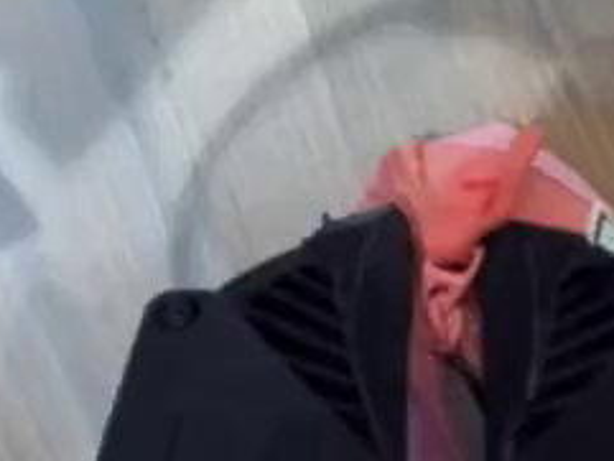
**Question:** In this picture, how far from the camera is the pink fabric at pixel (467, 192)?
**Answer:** roughly 190 millimeters

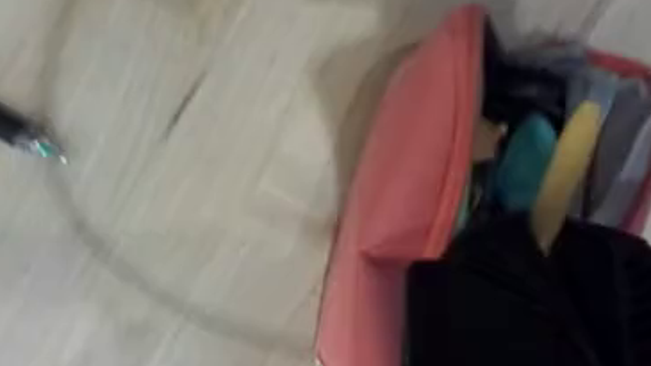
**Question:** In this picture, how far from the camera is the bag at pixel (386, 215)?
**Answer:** roughly 224 millimeters

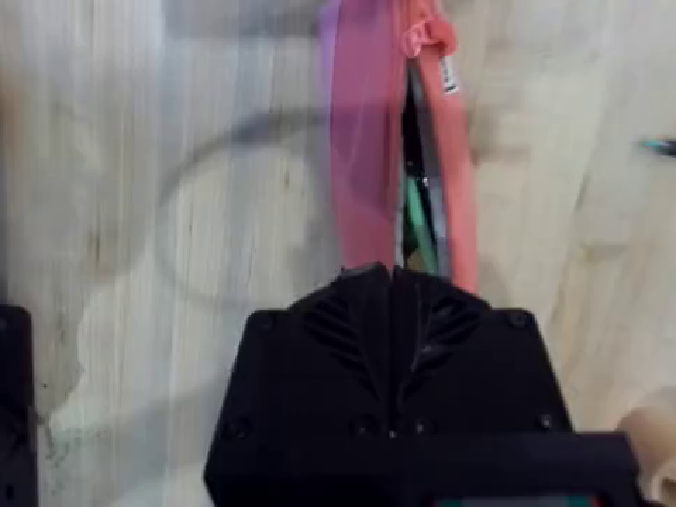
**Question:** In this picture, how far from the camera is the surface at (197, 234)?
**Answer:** roughly 372 millimeters

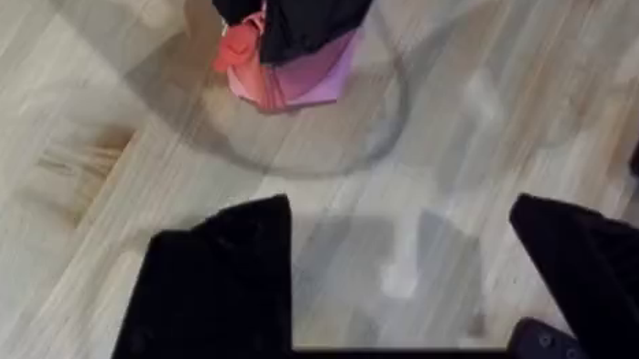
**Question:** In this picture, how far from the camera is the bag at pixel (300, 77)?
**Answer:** roughly 305 millimeters

